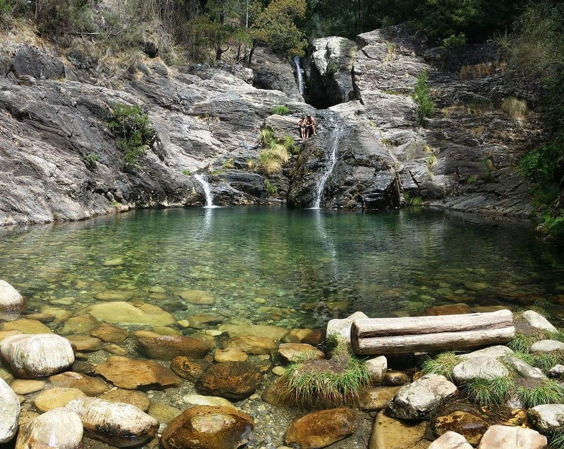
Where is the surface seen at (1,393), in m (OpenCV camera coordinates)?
(-1.67, 1.00, 2.28)

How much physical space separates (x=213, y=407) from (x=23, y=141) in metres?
13.6

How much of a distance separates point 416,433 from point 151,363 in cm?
213

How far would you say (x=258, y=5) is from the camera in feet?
99.4

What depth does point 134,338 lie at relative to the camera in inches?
150

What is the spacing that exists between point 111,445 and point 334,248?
21.1ft

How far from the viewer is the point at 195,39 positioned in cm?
2770

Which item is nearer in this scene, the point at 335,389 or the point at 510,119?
the point at 335,389

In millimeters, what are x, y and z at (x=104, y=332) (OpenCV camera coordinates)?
(-1789, 1086, 3867)

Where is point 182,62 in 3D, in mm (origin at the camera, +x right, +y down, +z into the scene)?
(-6823, -11073, 26219)

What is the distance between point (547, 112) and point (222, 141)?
1648 centimetres

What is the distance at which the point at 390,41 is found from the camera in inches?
1168

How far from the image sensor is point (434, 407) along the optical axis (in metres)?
2.56

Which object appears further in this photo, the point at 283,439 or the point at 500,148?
the point at 500,148

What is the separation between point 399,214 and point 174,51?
1981cm

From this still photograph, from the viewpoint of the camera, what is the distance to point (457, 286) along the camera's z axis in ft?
18.2

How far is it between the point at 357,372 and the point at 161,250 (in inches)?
226

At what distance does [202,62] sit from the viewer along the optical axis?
2769 centimetres

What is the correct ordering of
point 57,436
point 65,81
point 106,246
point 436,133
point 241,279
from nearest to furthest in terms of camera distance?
1. point 57,436
2. point 241,279
3. point 106,246
4. point 65,81
5. point 436,133

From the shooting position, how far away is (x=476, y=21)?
25.9 metres

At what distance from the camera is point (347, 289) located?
5453mm

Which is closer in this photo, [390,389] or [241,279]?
[390,389]

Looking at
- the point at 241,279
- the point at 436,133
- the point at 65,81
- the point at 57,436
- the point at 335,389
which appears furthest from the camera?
the point at 436,133
